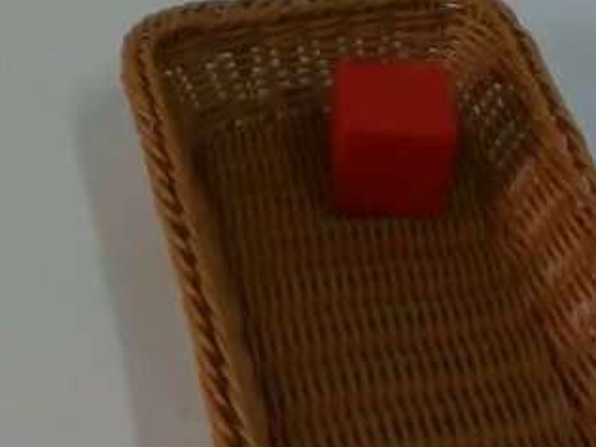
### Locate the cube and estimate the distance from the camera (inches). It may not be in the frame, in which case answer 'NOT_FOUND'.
x=392, y=137, 19.3 inches

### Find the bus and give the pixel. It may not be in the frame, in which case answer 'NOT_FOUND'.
NOT_FOUND

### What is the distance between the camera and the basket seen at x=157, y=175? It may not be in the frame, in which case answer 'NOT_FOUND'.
approximately 18.5 inches

